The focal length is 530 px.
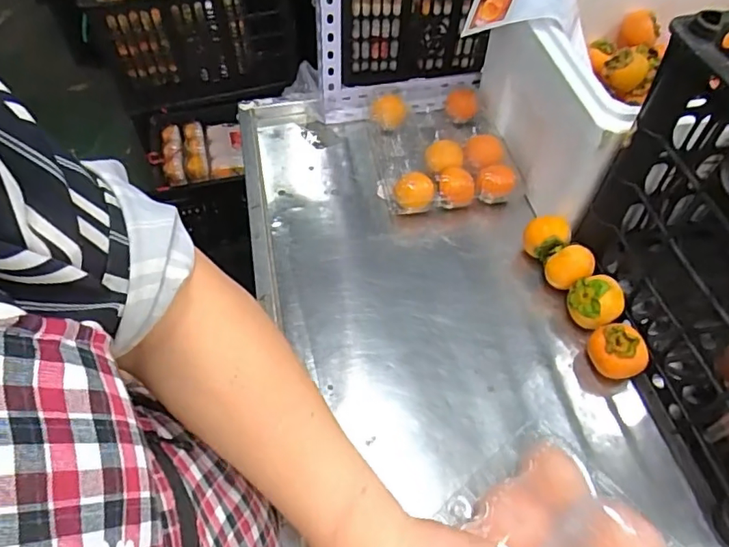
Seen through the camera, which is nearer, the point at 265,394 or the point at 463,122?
the point at 265,394

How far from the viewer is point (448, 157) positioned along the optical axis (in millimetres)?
684

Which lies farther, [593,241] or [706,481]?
[593,241]

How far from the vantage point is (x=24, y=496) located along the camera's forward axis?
155mm

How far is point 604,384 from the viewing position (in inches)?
21.89

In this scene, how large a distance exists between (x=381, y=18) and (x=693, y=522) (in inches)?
50.06

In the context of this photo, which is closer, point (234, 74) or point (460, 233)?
point (460, 233)

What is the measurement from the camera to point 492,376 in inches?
21.70

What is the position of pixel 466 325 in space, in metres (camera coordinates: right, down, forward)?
(0.111, 0.057, 0.585)

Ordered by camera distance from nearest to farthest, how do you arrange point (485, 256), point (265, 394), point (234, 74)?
1. point (265, 394)
2. point (485, 256)
3. point (234, 74)

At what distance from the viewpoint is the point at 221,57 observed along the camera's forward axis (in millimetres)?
1351

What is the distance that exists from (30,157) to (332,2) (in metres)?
0.56

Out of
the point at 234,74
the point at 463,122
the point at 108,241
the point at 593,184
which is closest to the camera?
the point at 108,241

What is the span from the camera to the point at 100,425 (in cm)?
18.8

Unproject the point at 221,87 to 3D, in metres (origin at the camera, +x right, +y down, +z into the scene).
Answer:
(-0.383, -0.496, 1.429)

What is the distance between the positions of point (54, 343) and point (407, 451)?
0.38 meters

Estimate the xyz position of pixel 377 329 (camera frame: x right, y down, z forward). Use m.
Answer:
(0.015, 0.061, 0.582)

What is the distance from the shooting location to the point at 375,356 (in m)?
0.56

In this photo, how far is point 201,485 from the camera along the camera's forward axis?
338mm

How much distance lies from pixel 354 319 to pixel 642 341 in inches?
11.45

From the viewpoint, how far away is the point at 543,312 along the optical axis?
603mm

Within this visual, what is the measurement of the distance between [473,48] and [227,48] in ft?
2.16

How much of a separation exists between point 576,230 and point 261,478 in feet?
1.49
